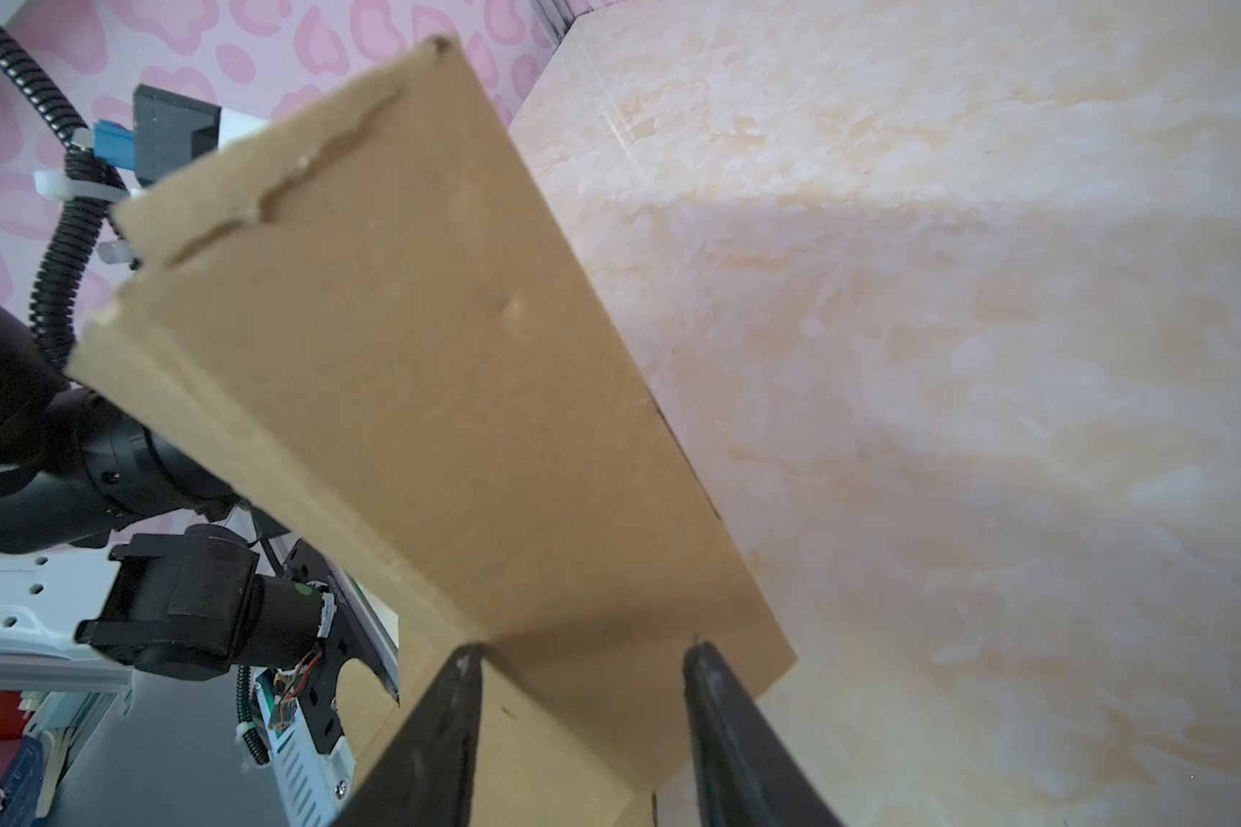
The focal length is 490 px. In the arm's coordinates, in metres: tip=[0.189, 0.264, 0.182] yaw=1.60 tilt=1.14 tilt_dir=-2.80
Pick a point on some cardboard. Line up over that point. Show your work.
Cardboard: at (359, 334)
Spot straight below the gripper: (609, 677)
Offset right in the image ≈ 0.006 m, after correcting for the viewing angle (in raw pixels, the point is left of the landing spot)
Offset up in the image ≈ 0.033 m
Image right, in the arm's axes = (cos(yaw), sin(yaw)) = (cos(1.60), sin(1.60)) = (-0.029, 1.000)
Image up, in the arm's axes = (-sin(yaw), cos(yaw)) = (-1.000, -0.029)
Move = offset right × image right + offset up × image up = 0.006 × (-0.029, 1.000) + 0.033 × (-1.000, -0.029) = (-0.033, 0.005) m
Goal = tip + move = (0.189, 0.264) + (-0.033, 0.005) = (0.156, 0.269) m
Distance to move = √((-0.033)² + 0.005²) = 0.033 m
Already lined up (within 0.02 m)? 0.033 ≥ 0.02, so no
